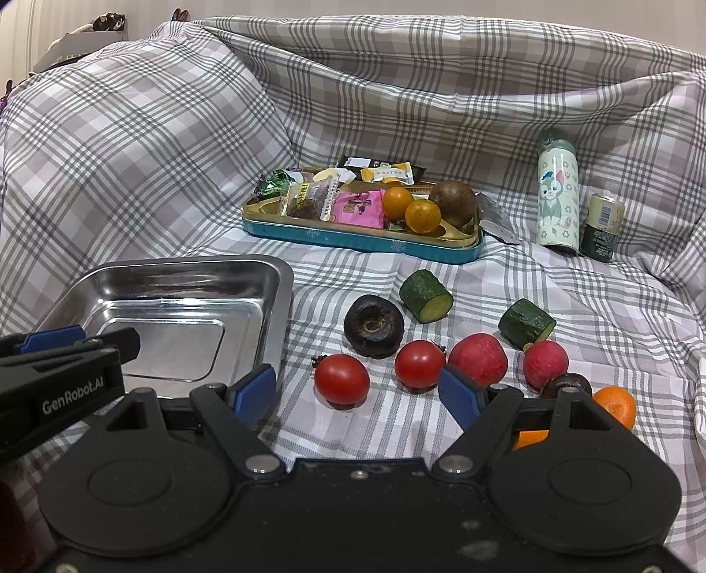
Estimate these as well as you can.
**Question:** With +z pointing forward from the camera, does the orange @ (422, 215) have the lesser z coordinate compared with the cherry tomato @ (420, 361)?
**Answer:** no

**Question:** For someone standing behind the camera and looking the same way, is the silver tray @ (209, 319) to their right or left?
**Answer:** left

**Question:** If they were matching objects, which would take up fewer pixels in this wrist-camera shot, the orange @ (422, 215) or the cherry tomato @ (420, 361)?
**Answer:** the orange

